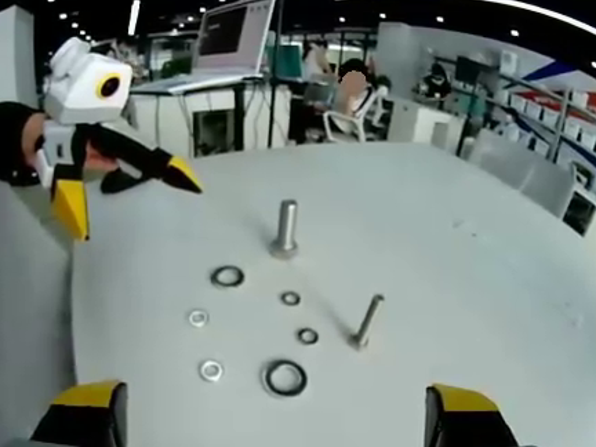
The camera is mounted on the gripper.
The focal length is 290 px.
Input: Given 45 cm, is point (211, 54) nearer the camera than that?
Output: no
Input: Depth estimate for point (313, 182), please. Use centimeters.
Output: 54.3 cm
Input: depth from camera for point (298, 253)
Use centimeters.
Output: 34.6 cm
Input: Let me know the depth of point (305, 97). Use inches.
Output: 100.8 in
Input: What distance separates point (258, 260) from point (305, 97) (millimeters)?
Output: 2550 mm
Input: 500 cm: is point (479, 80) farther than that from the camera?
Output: no
